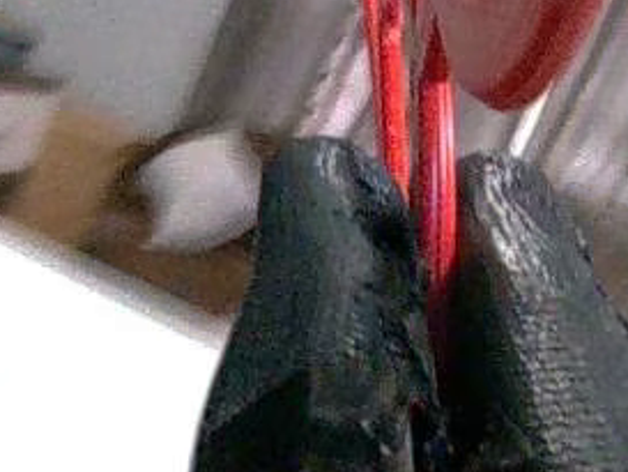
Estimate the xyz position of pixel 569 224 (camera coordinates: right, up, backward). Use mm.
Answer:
(22, 1, -82)

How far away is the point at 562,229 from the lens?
80 mm

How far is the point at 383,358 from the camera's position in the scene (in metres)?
0.07

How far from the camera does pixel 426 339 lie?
2.68 inches

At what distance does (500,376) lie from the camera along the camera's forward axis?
6.6cm

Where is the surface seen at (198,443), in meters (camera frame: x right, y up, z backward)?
(-0.008, -0.014, -0.066)

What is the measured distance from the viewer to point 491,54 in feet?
0.21

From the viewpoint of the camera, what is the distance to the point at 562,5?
58 millimetres

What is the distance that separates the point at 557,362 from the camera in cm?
6.5

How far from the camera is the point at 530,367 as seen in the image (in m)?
0.07

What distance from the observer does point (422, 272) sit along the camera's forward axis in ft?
0.25
